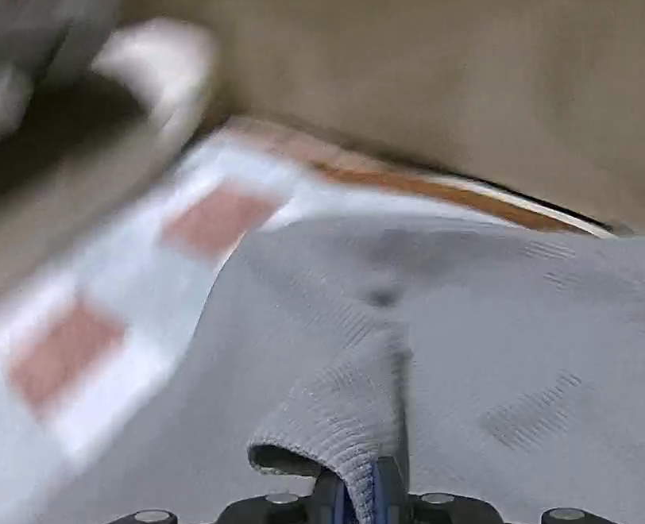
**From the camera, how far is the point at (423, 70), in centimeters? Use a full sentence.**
The point at (423, 70) appears at a camera distance of 33.0 cm.

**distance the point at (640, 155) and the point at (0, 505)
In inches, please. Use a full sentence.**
A string stretched from the point at (640, 155) to the point at (0, 505) would measure 14.0 in.

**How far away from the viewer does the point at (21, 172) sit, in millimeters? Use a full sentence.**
Measured from the camera, the point at (21, 172) is 364 mm away.

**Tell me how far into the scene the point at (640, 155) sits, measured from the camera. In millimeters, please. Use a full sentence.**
The distance from the camera to the point at (640, 155) is 255 mm.

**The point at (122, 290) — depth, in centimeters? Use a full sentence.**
From the viewpoint of this photo, the point at (122, 290) is 34.0 cm away.

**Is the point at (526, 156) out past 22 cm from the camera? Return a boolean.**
True

